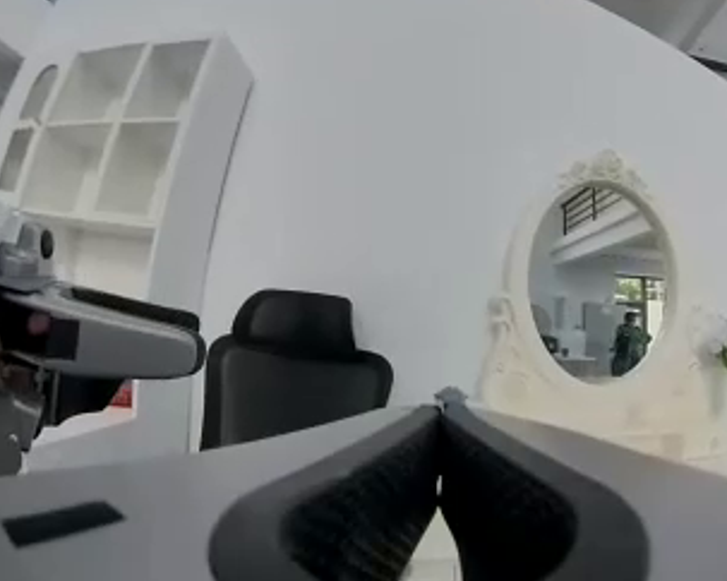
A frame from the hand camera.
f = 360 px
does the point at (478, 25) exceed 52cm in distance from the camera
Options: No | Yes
Yes
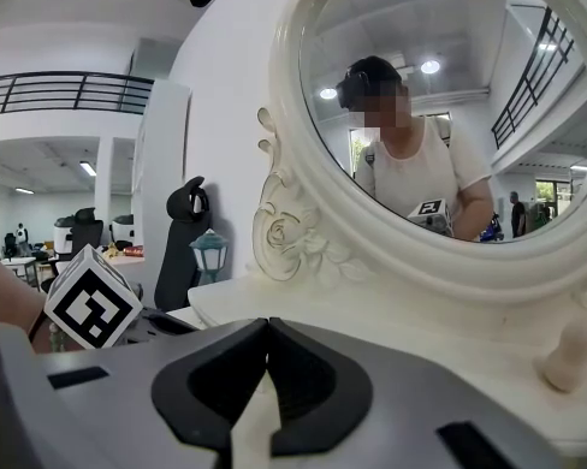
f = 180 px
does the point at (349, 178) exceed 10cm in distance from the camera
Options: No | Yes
Yes
